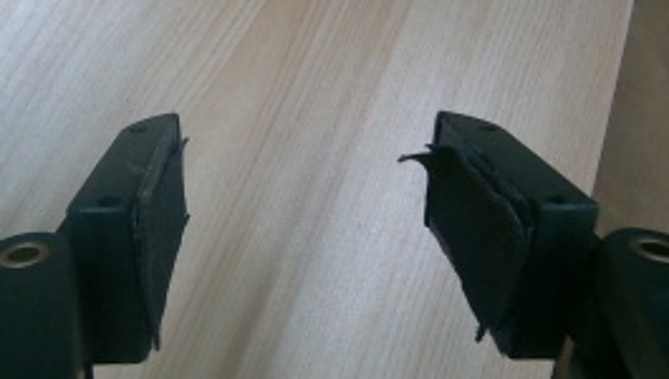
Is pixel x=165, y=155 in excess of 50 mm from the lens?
yes
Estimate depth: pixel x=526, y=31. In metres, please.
around 0.210 m
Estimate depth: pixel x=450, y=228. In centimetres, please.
around 10.4 cm
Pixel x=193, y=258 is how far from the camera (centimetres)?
around 15.7 cm
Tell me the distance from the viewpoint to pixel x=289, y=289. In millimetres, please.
around 163 mm
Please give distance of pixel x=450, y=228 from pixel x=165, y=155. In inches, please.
around 2.1 in
